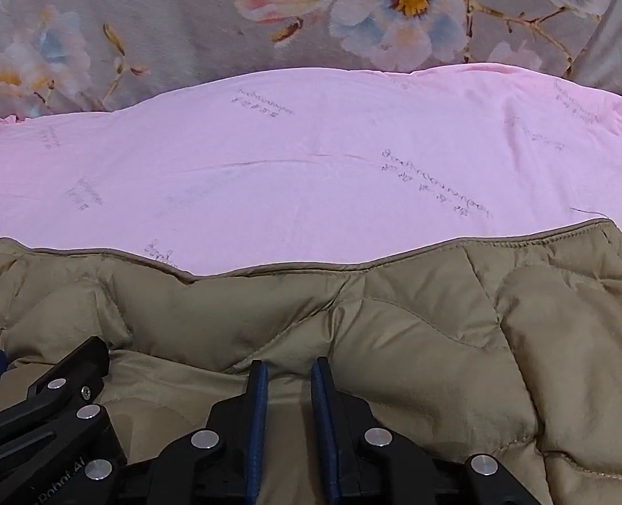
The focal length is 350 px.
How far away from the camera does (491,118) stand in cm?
38.0

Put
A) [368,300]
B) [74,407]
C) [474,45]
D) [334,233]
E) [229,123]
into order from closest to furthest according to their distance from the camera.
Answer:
1. [74,407]
2. [368,300]
3. [334,233]
4. [229,123]
5. [474,45]

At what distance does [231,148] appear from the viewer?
346 mm

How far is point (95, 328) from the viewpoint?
0.13m

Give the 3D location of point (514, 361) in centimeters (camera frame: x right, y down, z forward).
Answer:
(7.4, 3.7, 10.5)

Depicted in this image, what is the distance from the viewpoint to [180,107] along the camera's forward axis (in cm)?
44.4

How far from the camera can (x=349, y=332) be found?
0.12 m

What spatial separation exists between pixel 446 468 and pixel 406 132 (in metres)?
0.33

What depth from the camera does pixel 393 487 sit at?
2.24 inches

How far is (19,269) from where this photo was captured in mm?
149

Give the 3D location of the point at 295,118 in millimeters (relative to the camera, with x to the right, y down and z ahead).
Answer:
(-15, -152, 375)

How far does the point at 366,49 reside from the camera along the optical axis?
0.49 meters

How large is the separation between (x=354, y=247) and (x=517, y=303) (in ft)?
0.40

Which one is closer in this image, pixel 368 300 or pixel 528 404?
pixel 528 404

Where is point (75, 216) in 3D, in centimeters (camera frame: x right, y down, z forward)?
(-23.7, -4.2, 29.5)

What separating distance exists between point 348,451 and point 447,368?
4.8cm

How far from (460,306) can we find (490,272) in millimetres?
27

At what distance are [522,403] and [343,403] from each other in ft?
0.20

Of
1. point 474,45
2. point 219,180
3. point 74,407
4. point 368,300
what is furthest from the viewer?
point 474,45

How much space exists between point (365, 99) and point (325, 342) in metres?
0.36

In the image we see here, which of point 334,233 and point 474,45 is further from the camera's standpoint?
point 474,45

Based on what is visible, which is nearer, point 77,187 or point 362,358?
point 362,358

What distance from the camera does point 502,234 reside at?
0.22 metres
